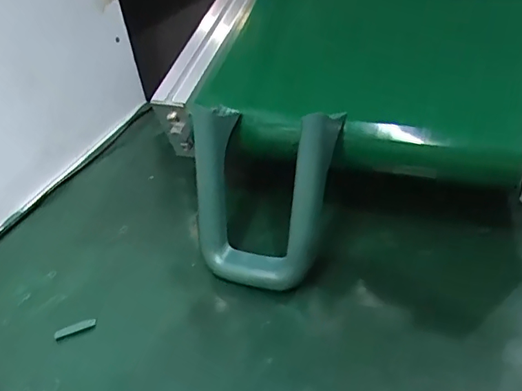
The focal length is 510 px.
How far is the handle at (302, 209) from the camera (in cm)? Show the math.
Edge pixels: (239, 113), (239, 283)
Real span ≈ 14.8 cm
Apparent span = 283 − 113 = 170 px
Distance = focal length × real span ÷ apparent span = 510 × 14.8 ÷ 170 = 44.4 cm
